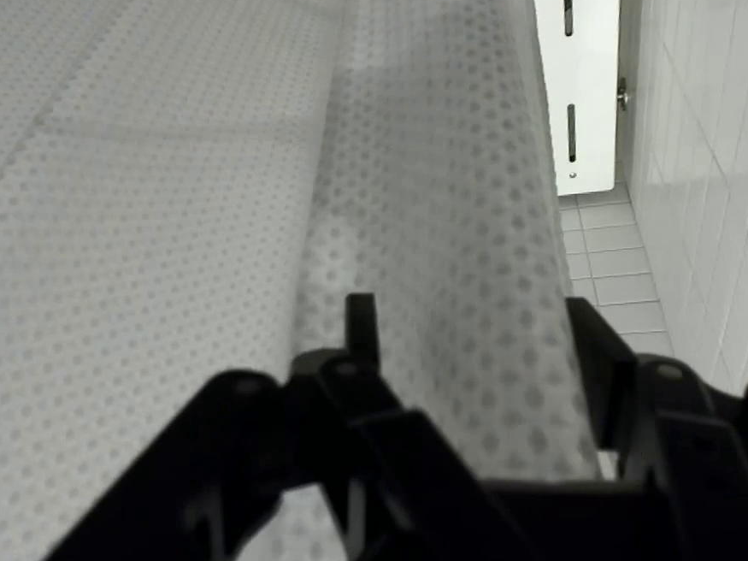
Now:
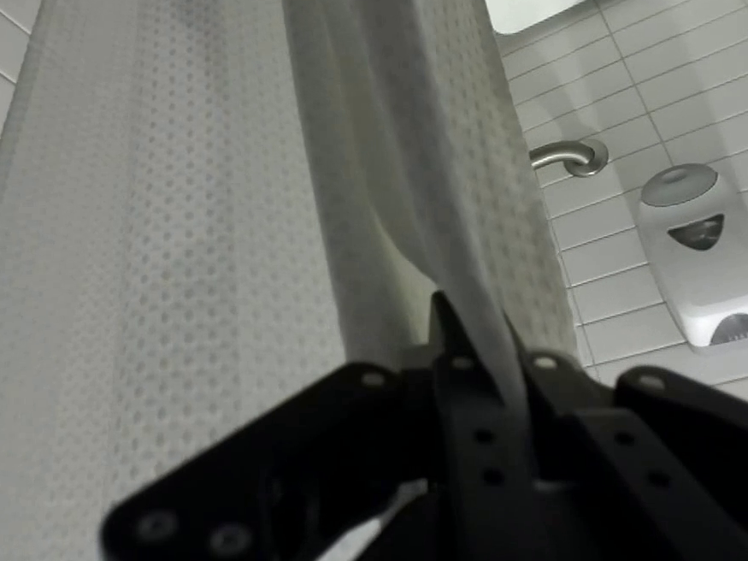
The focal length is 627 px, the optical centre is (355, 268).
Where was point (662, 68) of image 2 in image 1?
hidden
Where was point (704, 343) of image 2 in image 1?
hidden
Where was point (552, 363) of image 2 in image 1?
on the gripper
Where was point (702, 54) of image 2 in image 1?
hidden
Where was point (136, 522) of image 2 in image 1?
on the gripper
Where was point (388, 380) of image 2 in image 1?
on the gripper
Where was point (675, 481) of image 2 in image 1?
on the gripper
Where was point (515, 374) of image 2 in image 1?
on the gripper
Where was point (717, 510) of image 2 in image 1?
on the gripper
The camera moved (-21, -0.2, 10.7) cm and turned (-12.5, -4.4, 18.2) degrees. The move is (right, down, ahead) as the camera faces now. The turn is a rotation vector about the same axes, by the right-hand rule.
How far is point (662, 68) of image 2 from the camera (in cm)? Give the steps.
Match in image 1: hidden, so can't triangulate
Estimated depth: about 123.4 cm
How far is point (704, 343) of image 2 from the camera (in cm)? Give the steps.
Match in image 1: hidden, so can't triangulate
Estimated depth: about 94.8 cm
